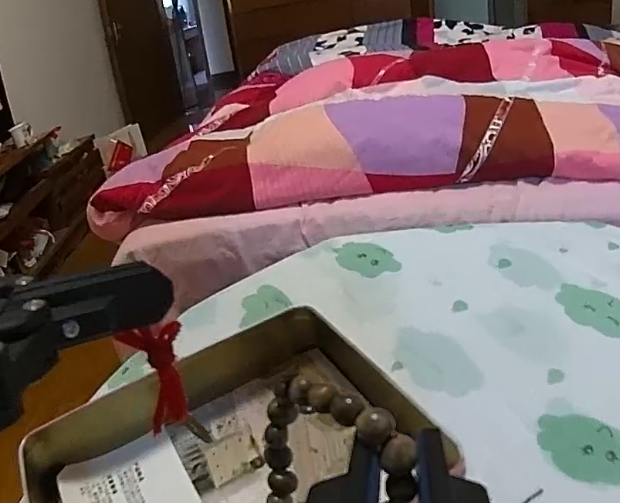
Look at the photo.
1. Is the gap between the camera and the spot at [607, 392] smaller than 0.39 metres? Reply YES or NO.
YES.
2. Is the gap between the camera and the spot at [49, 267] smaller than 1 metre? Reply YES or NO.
NO.
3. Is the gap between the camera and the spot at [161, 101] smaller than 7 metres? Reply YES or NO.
YES.
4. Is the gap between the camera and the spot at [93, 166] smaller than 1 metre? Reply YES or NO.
NO.
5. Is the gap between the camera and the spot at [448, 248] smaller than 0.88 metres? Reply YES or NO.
YES.
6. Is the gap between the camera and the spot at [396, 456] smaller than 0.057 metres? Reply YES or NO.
NO.
